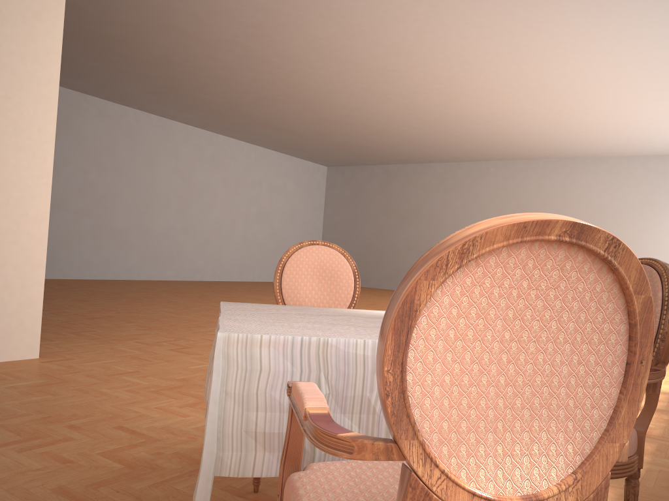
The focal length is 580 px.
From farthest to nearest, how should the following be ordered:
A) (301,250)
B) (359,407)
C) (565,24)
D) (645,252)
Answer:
(645,252) > (565,24) > (301,250) > (359,407)

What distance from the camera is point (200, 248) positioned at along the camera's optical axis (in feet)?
50.6

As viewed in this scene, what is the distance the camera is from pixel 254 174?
16978mm

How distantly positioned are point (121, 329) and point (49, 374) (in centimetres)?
211

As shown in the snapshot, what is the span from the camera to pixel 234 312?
166 cm

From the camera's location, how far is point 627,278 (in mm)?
760

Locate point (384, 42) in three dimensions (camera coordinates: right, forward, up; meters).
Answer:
(0.71, 8.28, 3.08)

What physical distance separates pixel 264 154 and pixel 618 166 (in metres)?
9.70

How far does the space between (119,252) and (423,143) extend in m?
7.95

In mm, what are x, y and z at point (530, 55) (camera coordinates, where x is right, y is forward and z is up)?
(2837, 8372, 2929)

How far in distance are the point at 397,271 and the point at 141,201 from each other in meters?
8.15

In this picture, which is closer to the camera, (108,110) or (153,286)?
(153,286)

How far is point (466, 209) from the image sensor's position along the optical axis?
672 inches

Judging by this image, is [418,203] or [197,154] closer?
[197,154]

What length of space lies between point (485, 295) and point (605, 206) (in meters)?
15.8

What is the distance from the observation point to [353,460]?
4.01 feet

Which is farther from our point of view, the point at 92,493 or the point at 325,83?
the point at 325,83

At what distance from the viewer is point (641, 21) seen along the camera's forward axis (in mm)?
7017

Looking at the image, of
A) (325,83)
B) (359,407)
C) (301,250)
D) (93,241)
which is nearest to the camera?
(359,407)

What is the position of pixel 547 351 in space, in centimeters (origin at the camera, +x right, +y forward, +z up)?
(29, 79, -13)

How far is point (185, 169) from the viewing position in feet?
48.7

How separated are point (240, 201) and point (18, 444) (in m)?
14.4

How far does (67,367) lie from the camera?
3857mm
